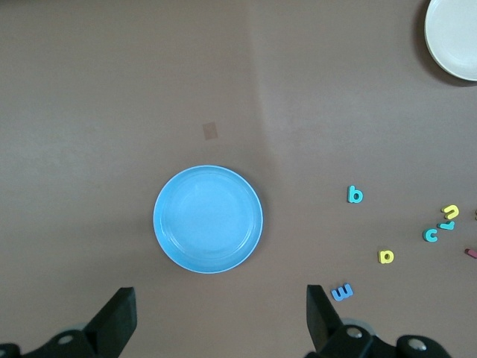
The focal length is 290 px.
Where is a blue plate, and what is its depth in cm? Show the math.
Position in the image: (207, 218)
Endpoints: (169, 180), (246, 257)
Span in the image = √((246 - 169)² + (257 - 180)²) = 109 px
True span ≈ 19.8 cm
Depth = focal length · true span / span in the image = 290 · 19.8 / 109 = 52.7 cm
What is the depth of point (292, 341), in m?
0.557
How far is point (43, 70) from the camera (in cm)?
53.0
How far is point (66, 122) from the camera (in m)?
0.536
